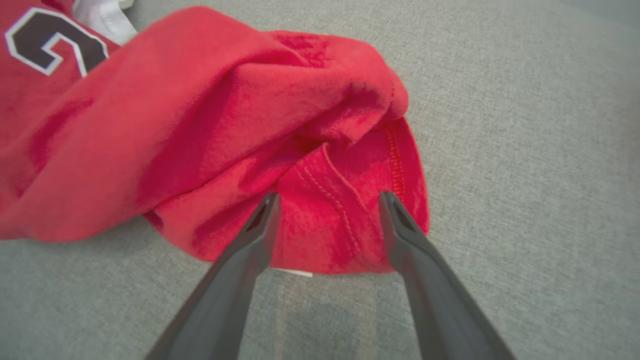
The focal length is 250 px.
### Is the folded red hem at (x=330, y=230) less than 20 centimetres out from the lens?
Yes.

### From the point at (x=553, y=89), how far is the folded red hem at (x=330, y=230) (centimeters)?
Approximately 19 centimetres.

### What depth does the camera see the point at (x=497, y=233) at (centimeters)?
Approximately 13 centimetres.

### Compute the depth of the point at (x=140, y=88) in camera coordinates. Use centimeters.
Approximately 9 centimetres.

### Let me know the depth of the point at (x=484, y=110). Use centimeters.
Approximately 16 centimetres.

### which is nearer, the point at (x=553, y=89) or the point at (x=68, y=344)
The point at (x=68, y=344).

